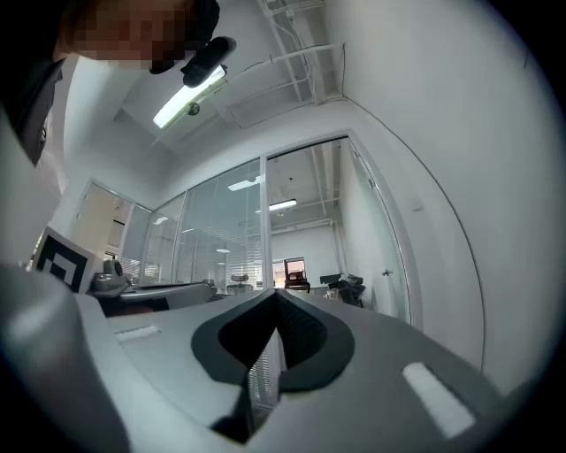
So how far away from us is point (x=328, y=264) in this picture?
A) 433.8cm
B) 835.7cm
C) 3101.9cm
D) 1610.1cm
A
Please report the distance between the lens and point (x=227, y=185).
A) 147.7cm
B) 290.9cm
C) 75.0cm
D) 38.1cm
A
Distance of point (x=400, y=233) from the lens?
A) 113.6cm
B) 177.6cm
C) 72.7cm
C
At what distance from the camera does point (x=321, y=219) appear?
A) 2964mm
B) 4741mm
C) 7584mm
B
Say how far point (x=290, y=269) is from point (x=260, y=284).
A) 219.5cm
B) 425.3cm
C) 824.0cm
B
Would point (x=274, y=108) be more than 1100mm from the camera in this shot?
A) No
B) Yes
B
